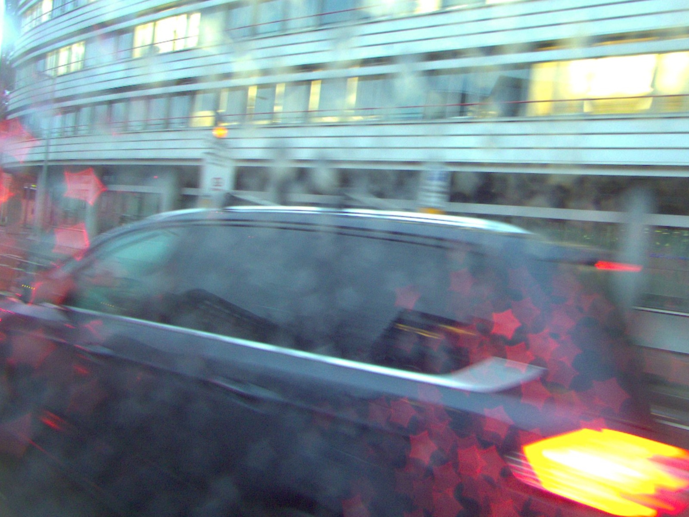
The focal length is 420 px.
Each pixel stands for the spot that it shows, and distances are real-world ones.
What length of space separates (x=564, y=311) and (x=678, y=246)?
508 inches

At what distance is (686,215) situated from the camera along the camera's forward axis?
10828mm

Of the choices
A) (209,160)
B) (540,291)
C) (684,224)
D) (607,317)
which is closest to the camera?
(607,317)

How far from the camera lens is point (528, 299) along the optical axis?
127 centimetres

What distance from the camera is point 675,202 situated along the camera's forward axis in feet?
36.0

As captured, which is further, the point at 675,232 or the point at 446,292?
the point at 675,232

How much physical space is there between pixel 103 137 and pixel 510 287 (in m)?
23.8

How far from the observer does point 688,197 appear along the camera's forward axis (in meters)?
10.9

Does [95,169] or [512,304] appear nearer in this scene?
[512,304]

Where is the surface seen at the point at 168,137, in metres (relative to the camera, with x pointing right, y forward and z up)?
(-5.52, 13.79, 3.64)

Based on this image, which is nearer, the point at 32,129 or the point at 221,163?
the point at 221,163

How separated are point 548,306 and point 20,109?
3740 cm

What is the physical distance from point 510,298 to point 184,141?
14.3 m

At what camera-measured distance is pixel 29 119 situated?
99.5 ft

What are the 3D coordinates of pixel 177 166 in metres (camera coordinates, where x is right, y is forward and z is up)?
(-5.31, 14.01, 2.84)

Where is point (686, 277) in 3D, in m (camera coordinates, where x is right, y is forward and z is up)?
(9.09, 10.81, -0.49)

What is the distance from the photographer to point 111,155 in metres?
20.6

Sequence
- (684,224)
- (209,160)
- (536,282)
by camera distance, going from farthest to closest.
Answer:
(209,160), (684,224), (536,282)

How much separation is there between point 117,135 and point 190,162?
901 centimetres

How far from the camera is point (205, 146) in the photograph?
14029 millimetres

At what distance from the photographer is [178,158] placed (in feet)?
45.8

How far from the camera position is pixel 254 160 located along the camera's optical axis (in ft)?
48.4

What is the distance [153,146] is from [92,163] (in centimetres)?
1063
